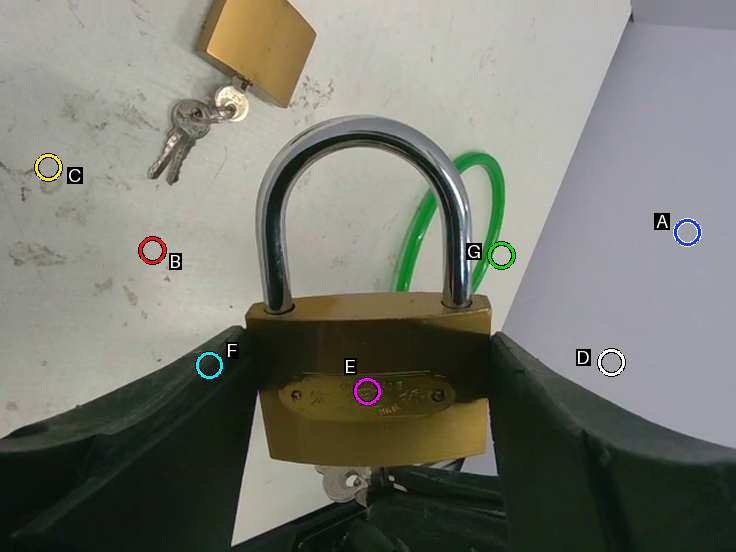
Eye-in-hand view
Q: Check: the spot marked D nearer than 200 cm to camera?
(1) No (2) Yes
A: (2)
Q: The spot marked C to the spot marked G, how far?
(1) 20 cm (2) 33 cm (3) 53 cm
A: (3)
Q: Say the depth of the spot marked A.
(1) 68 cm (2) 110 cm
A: (1)
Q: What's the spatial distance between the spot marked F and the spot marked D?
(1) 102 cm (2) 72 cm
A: (2)
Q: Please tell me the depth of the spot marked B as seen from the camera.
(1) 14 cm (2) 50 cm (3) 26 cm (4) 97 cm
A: (3)
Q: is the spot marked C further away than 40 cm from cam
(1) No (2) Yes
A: (1)
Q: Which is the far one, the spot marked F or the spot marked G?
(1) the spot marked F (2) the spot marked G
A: (2)
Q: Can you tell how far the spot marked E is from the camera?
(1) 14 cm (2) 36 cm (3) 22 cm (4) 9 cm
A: (1)
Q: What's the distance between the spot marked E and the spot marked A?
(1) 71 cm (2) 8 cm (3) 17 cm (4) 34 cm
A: (1)
